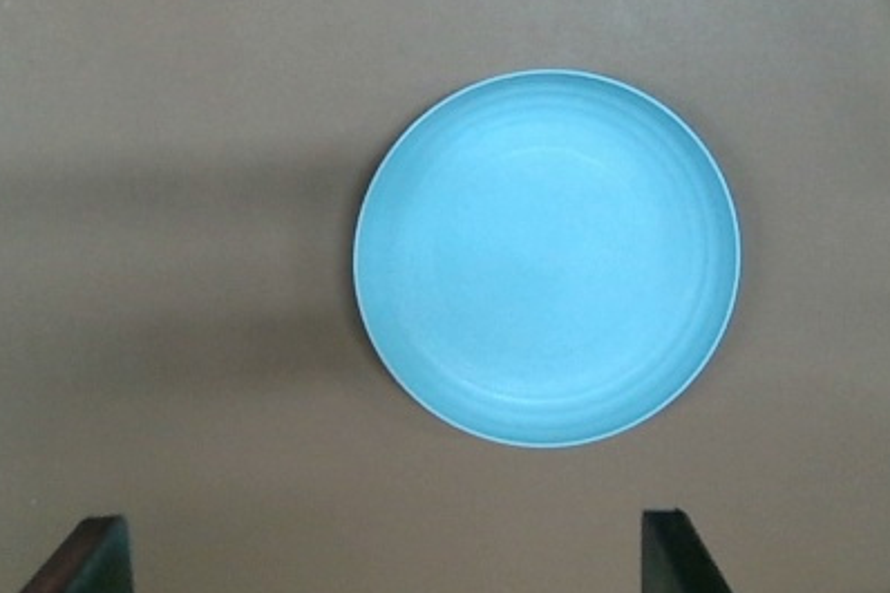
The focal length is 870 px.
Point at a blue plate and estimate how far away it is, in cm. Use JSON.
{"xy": [546, 231], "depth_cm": 46.4}
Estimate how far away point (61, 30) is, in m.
0.452
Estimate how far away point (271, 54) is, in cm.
45.3
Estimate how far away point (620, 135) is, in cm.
45.5
